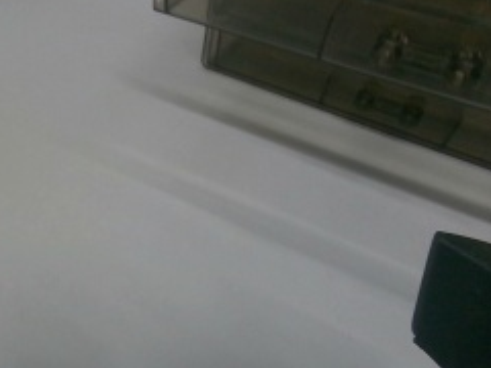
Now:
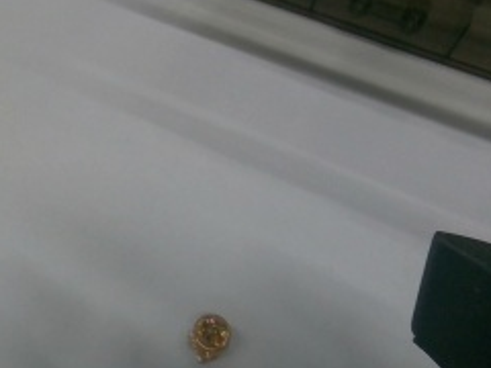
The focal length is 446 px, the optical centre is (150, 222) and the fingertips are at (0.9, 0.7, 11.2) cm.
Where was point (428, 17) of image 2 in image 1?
[424, 112]
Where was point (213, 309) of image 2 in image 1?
out of view
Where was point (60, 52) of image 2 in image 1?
[97, 134]
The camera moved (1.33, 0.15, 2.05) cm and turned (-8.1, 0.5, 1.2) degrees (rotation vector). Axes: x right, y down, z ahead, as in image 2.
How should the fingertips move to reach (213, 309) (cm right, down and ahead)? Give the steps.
Same point in image 1: out of view, so can't triangulate
Depth ~ 15.1 cm
Right of the camera = (x - centre x) * depth / focal length = (213 - 150) * 15.1 / 446 = 2.1 cm
Down from the camera = (y - centre y) * depth / focal length = (309 - 222) * 15.1 / 446 = 2.9 cm
Offset = (right, down, depth) - fingertips = (2.1, 2.9, 15.1) - (0.9, 0.7, 11.2) = (1.2, 2.2, 3.9) cm
Between the fingers? no
